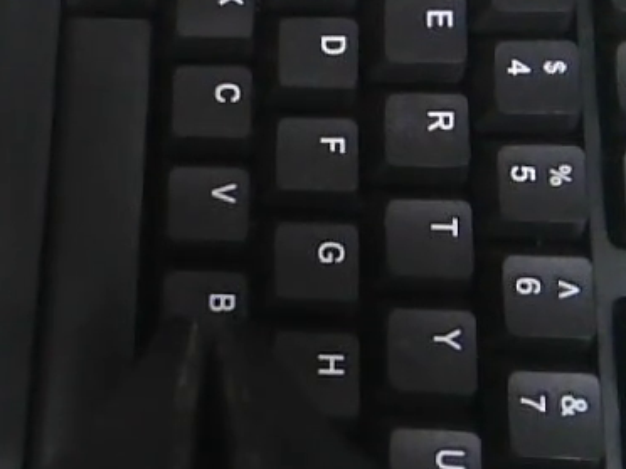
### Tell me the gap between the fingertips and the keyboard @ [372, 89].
68 mm

